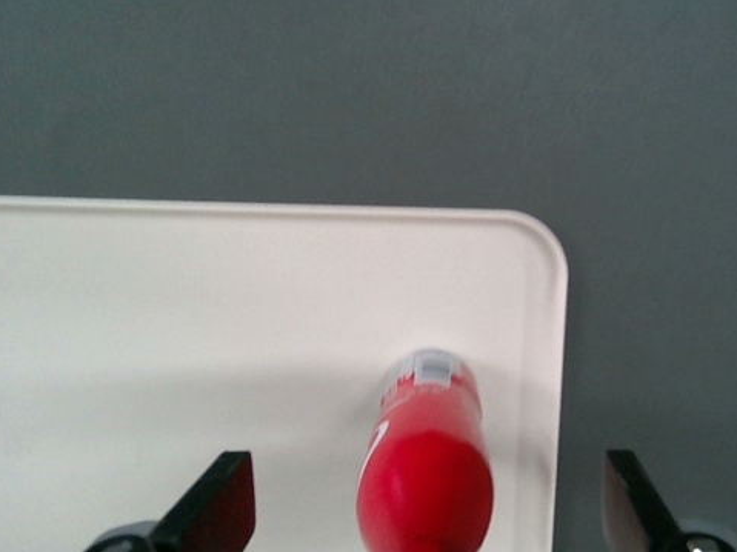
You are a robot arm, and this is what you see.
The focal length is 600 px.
To line the tool tip up with the bottle at (426, 483), do you move up or down in the image? Answer in a sentence. Answer: Pointing the TCP at the bottle at (426, 483) means moving it in the image down.
How far are the pincers' tips from the tray at (142, 340) (cm)? Answer in a sentence. Answer: From the end effector fingertips to the tray at (142, 340) it is 20.7 centimetres.
Tell me the distance between the camera and the bottle at (426, 483). Report lengths in cm. Answer in a sentence. Answer: Relative to the camera, the bottle at (426, 483) sits at a depth of 17.8 centimetres.
